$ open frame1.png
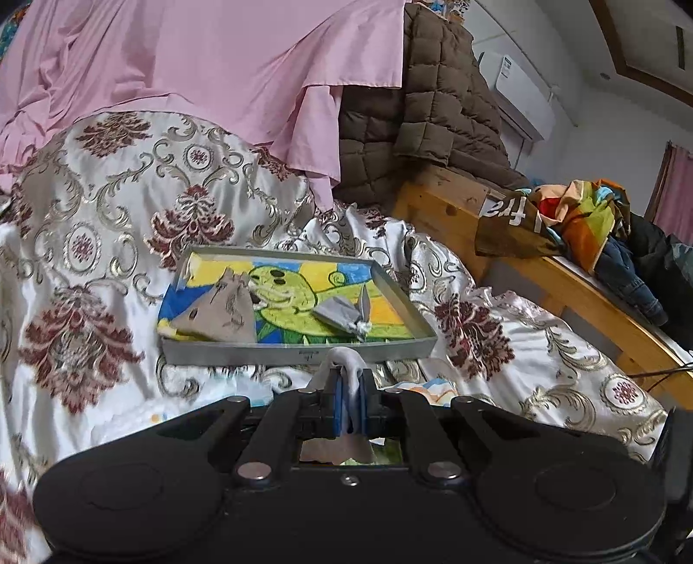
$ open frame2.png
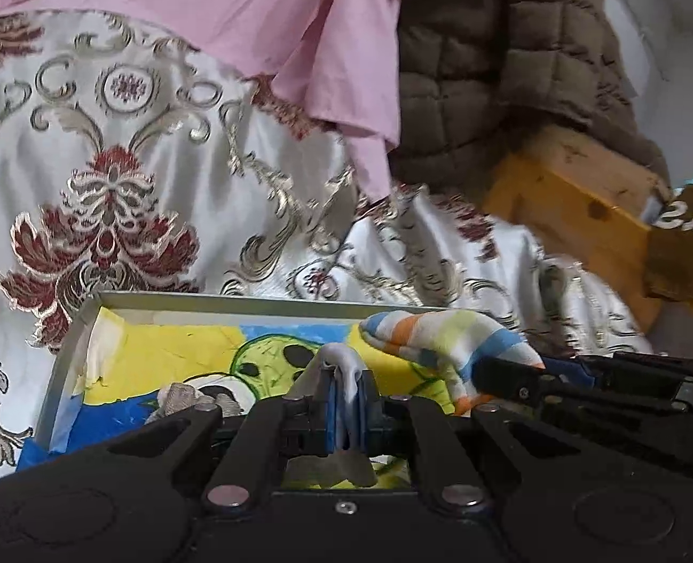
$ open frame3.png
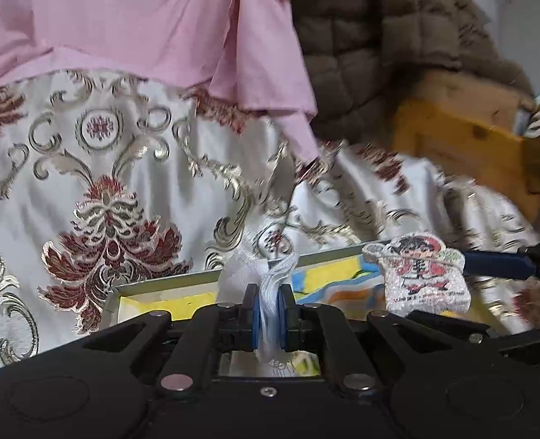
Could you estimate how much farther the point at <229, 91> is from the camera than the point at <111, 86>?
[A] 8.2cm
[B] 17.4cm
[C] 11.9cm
[B]
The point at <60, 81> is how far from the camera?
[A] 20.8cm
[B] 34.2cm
[B]
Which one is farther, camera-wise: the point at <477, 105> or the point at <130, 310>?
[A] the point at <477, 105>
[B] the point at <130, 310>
[A]
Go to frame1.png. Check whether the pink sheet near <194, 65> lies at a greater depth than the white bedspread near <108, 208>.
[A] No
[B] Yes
[B]
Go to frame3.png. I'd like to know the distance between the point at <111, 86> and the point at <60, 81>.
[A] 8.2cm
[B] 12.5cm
[A]
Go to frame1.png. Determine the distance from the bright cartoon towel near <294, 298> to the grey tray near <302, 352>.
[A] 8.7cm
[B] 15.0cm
[B]
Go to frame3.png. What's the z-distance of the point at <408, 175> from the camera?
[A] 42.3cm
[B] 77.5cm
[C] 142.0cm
[A]
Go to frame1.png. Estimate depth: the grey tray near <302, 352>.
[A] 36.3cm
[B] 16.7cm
[A]
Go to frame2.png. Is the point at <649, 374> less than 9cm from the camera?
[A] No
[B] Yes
[A]
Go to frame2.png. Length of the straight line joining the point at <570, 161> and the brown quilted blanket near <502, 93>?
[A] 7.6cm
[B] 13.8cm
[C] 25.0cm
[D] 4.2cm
[B]
